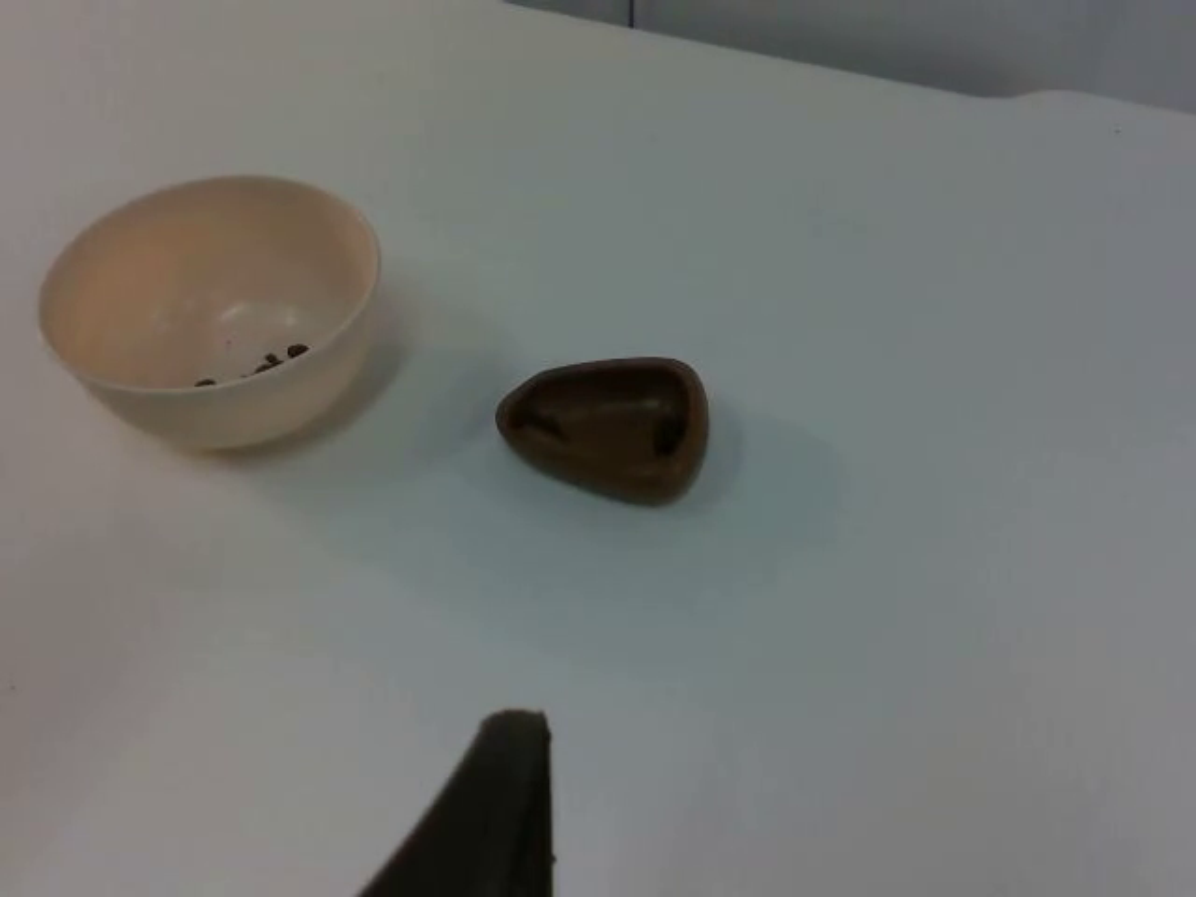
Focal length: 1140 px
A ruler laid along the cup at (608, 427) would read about 0.094m.
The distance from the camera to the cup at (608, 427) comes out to 0.515m.
